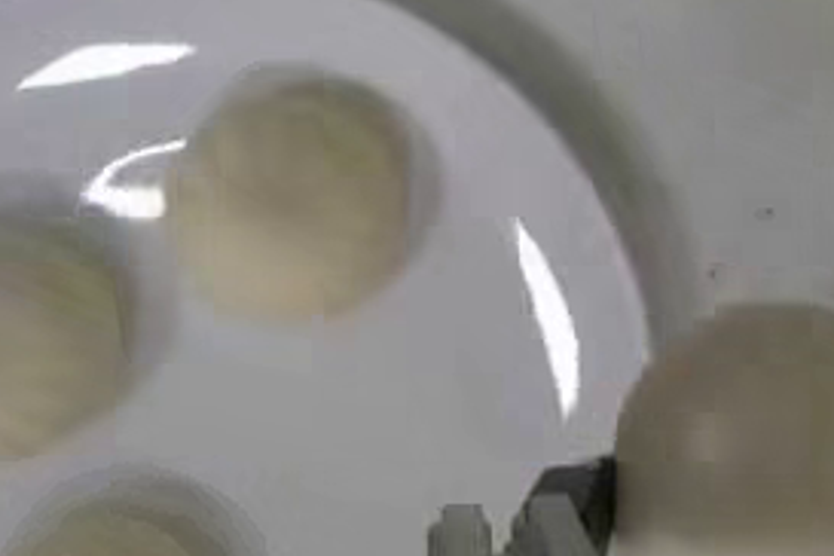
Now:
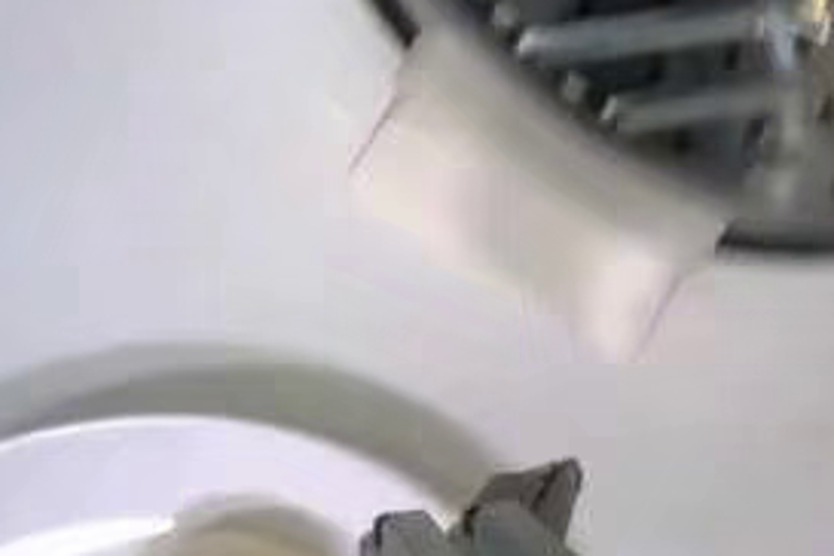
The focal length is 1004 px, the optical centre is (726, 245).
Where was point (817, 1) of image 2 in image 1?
out of view
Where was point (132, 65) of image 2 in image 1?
out of view
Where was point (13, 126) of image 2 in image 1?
out of view
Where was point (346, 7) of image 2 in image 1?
out of view
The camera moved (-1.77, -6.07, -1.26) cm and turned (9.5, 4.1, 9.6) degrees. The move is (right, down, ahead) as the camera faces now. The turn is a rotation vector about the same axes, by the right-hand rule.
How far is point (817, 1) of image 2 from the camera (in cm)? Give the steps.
Same point in image 1: out of view, so can't triangulate
Depth ≈ 31.6 cm
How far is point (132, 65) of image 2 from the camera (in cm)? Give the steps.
Same point in image 1: out of view, so can't triangulate
Depth ≈ 39.6 cm
